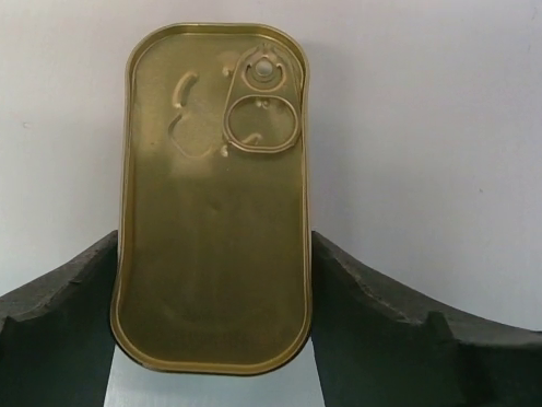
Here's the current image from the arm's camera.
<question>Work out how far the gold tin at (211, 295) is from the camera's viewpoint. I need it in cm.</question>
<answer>12 cm.</answer>
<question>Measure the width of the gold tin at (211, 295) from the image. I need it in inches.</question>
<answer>2 in.</answer>
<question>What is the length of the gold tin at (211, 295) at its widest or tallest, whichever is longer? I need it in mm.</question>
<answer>100 mm.</answer>
